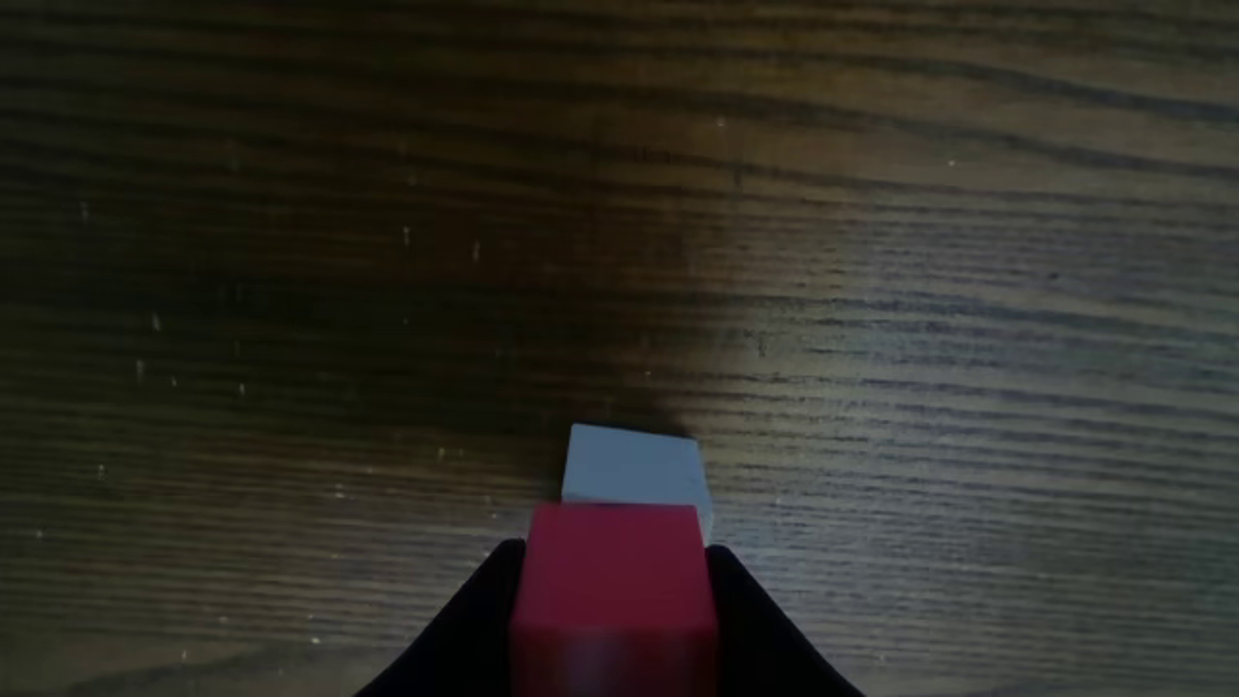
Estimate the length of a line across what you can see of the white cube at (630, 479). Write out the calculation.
Actual span ≈ 2.6 cm
Edges: (566, 470), (708, 492)
Span in pixels = √((708 − 566)² + (492 − 470)²) = 144 px
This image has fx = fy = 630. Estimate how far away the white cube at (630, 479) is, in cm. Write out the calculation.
Distance = focal length × actual span ÷ span in pixels = 630 × 2.6 ÷ 144 = 11.4 cm
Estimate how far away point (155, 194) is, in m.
0.11
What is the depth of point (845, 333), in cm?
12.1
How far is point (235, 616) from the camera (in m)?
0.14
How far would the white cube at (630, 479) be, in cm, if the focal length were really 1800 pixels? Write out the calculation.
Distance = focal length × actual span ÷ span in pixels = 1800 × 2.6 ÷ 144 = 32.5 cm
